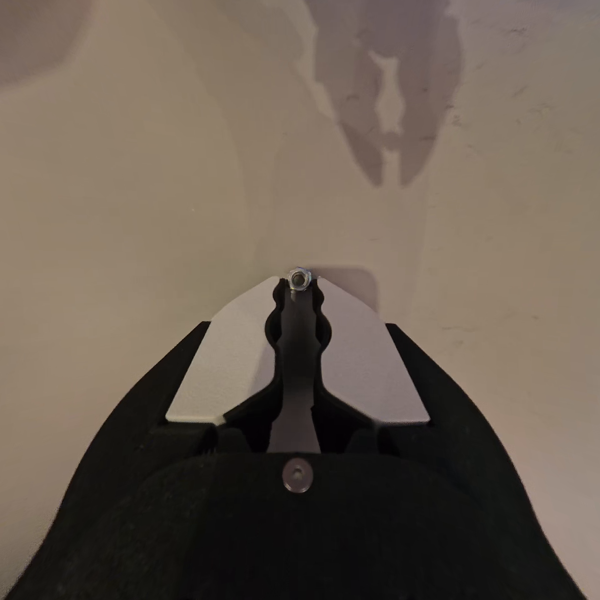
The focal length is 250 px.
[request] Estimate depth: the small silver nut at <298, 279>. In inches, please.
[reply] 5.7
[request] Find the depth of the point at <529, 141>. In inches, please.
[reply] 6.6
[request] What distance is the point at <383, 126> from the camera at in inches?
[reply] 6.4
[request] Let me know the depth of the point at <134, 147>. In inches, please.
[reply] 6.0
